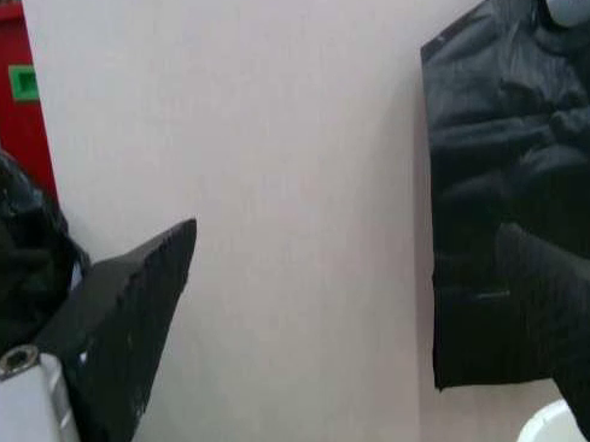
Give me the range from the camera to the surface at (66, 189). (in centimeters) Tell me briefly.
The surface at (66, 189) sits 51 centimeters from the camera.
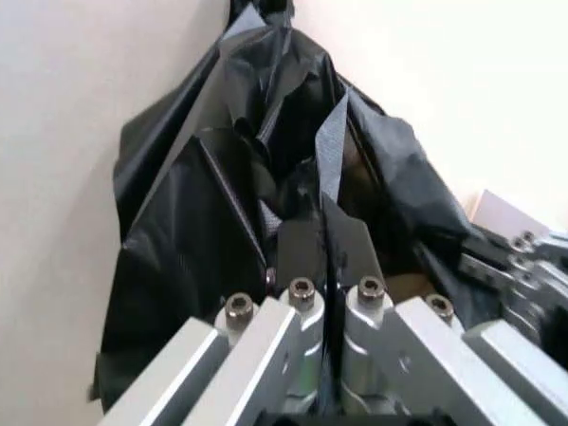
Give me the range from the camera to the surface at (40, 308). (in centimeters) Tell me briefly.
The surface at (40, 308) sits 35 centimeters from the camera.
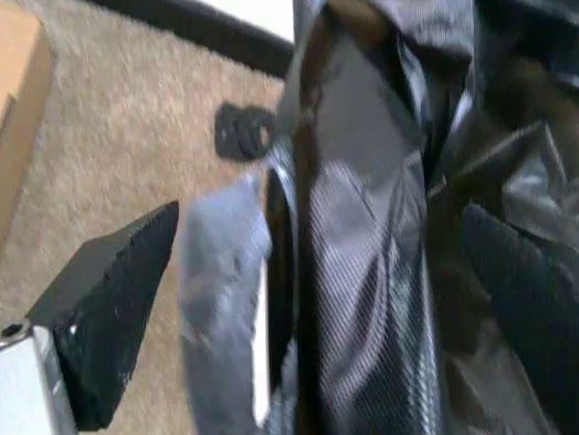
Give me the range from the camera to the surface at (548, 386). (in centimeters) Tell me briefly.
The surface at (548, 386) sits 9 centimeters from the camera.
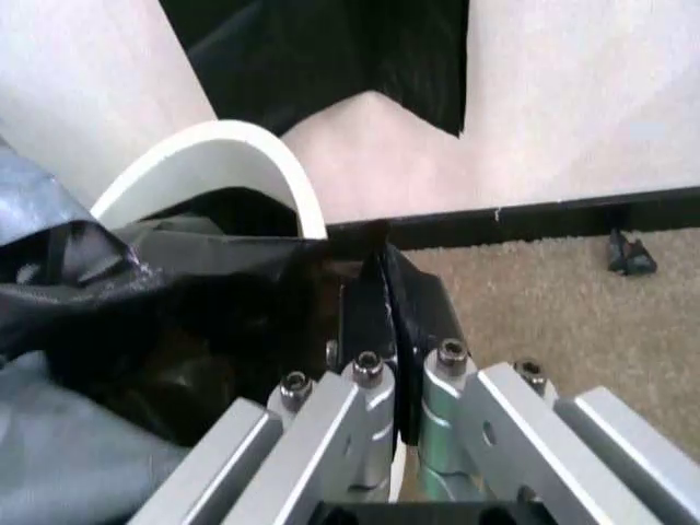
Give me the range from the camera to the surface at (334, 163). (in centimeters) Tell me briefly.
The surface at (334, 163) sits 51 centimeters from the camera.
